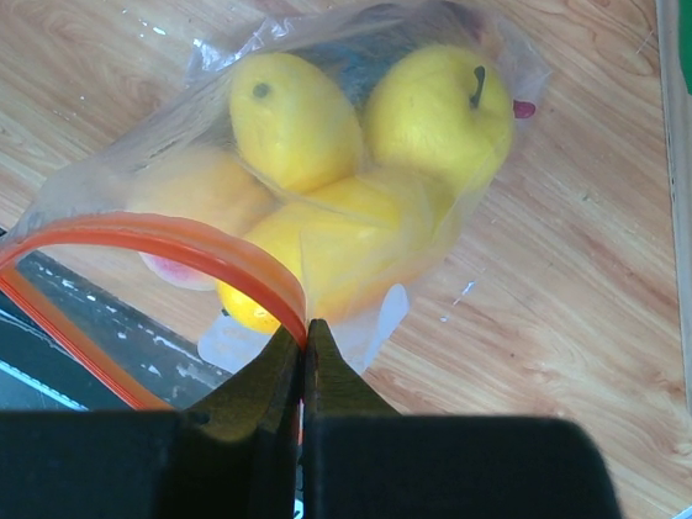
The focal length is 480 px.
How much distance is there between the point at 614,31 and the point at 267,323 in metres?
0.280

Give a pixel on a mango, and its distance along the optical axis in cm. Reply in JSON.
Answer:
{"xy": [362, 237], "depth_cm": 23.2}

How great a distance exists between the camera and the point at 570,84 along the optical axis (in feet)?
1.045

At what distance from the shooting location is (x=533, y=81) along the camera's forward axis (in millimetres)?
320

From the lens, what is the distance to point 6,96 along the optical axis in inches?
13.84

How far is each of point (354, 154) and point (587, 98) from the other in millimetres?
180

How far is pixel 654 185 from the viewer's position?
0.337m

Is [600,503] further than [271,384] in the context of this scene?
No

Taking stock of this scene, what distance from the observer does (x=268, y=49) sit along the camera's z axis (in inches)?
12.73

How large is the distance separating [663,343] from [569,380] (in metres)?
0.075

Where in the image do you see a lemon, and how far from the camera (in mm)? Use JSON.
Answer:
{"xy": [294, 121], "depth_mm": 222}

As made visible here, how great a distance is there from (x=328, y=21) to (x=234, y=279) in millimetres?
245

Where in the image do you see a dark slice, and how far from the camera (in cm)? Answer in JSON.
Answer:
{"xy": [362, 49], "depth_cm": 30.5}

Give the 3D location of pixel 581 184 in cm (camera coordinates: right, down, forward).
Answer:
(16.5, -5.2, 34.1)

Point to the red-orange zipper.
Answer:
(158,237)

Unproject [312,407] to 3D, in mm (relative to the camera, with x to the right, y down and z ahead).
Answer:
(-6, 25, 80)

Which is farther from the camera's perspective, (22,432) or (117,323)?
(117,323)

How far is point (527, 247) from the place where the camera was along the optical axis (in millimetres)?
361

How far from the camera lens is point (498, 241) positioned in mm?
361

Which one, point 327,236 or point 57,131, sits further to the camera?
point 57,131

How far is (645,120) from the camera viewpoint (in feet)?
1.059
